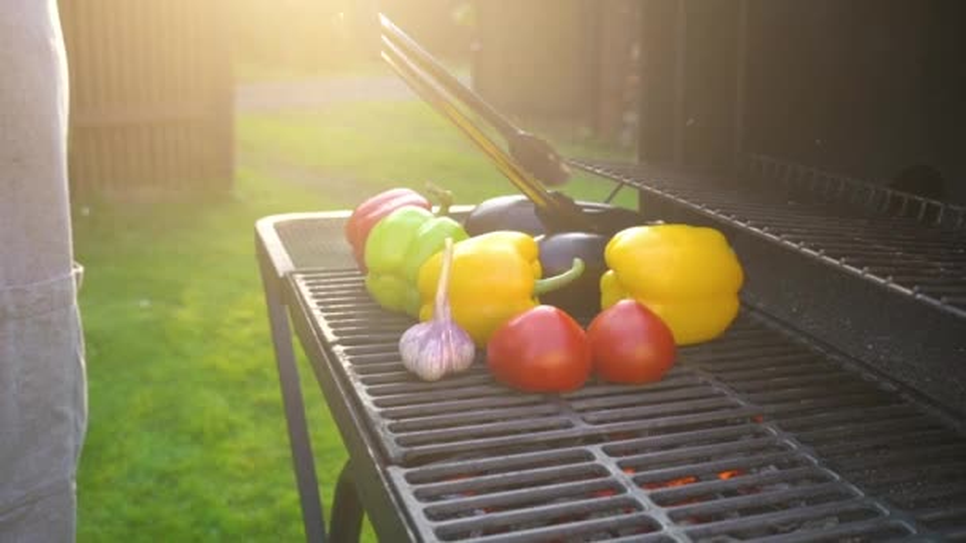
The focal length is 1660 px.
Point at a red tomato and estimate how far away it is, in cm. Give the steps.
Pixel: (540, 351)
Opposite edges: (486, 350), (590, 354)
Size in the image = √((590 − 486)² + (354 − 350)²) = 104 px
Real size ≈ 7.2 cm
Depth = focal length × real size / size in the image = 1660 × 7.2 / 104 = 114.9 cm
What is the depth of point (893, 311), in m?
1.201
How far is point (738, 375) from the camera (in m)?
1.190
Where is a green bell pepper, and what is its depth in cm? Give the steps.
Pixel: (405, 254)
Opposite edges: (377, 300), (444, 204)
Size in the image = √((444 − 377)² + (300 − 204)²) = 117 px
Real size ≈ 9.4 cm
Depth = focal length × real size / size in the image = 1660 × 9.4 / 117 = 133.4 cm
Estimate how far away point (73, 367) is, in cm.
130.5
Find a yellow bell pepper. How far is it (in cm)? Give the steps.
Pixel: (490, 281)
Opposite edges: (420, 299), (579, 259)
Size in the image = √((579 − 420)² + (299 − 259)²) = 164 px
Real size ≈ 12.3 cm
Depth = focal length × real size / size in the image = 1660 × 12.3 / 164 = 124.5 cm
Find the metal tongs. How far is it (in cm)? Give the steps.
Pixel: (518, 142)
Opposite edges: (380, 29), (599, 231)
Size in the image = √((599 − 380)² + (231 − 29)²) = 298 px
Real size ≈ 23.6 cm
Depth = focal length × real size / size in the image = 1660 × 23.6 / 298 = 131.5 cm
